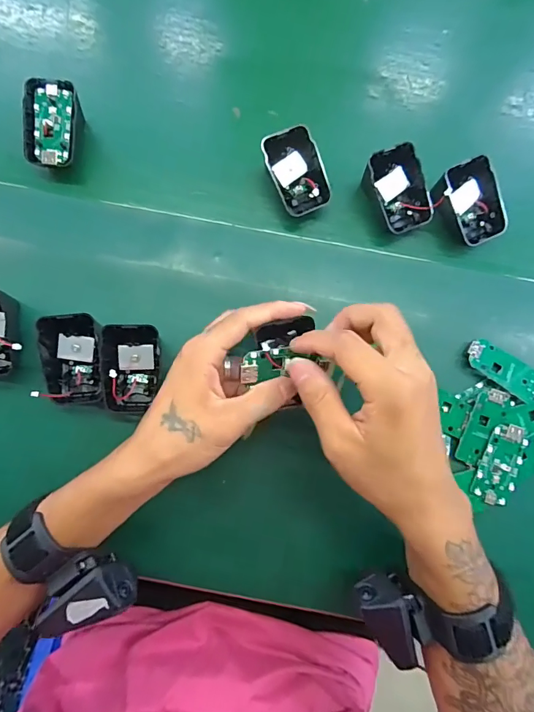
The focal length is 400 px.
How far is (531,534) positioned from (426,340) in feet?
0.57

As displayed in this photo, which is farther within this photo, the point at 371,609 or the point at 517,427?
the point at 517,427

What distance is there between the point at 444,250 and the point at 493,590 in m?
0.27

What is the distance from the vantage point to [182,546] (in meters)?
0.34

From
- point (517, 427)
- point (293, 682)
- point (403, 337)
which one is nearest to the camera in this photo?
point (403, 337)

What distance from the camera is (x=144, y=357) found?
31.4 cm

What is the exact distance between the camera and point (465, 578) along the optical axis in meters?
0.25

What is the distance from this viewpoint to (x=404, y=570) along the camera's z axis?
29.4 cm

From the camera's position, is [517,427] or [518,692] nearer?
[518,692]

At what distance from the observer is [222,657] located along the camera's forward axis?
0.37 meters

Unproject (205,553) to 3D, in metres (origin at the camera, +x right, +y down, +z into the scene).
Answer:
(-0.052, 0.164, 0.342)

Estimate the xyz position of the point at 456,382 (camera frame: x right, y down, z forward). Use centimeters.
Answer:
(15.9, 2.2, 34.9)

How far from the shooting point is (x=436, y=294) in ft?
1.19

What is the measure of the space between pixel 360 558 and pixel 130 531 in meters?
0.18

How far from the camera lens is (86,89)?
15.52 inches

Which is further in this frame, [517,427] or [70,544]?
[517,427]

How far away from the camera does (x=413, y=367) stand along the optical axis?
0.786 feet

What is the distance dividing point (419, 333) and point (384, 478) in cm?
15.9

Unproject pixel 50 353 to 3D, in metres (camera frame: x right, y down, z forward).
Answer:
(-0.169, -0.003, 0.308)

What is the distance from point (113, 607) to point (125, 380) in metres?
0.15

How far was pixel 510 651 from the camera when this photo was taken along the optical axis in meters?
0.27

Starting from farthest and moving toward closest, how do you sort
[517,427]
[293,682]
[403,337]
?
[293,682] > [517,427] > [403,337]

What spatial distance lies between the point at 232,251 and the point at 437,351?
0.20 metres
